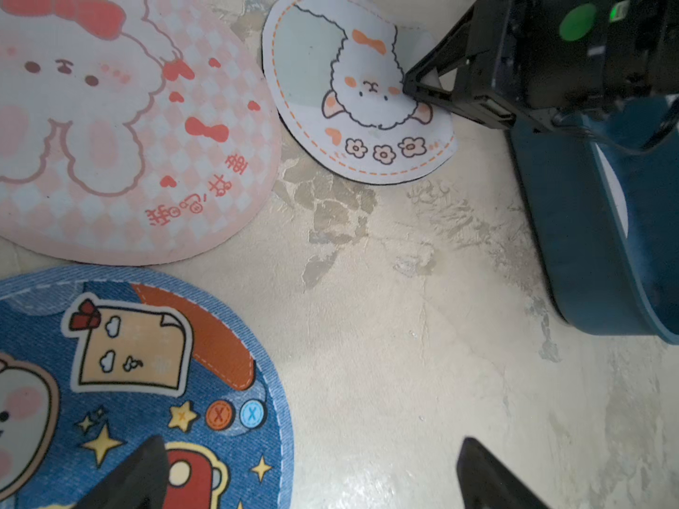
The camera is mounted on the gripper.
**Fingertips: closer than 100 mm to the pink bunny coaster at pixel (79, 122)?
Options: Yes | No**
No

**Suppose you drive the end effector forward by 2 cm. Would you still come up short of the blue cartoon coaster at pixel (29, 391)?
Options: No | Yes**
Yes

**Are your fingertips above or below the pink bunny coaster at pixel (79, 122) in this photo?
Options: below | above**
below

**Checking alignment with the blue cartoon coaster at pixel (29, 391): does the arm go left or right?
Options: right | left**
left

